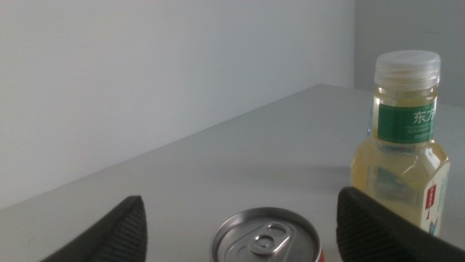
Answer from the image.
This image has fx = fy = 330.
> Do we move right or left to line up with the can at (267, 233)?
right
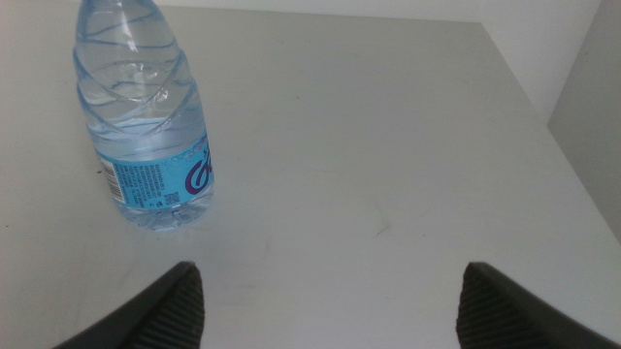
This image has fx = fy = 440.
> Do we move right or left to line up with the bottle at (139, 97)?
left
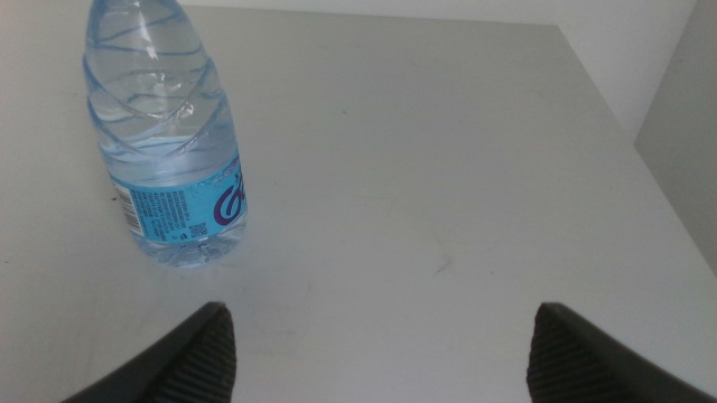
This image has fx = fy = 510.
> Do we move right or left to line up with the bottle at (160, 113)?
left
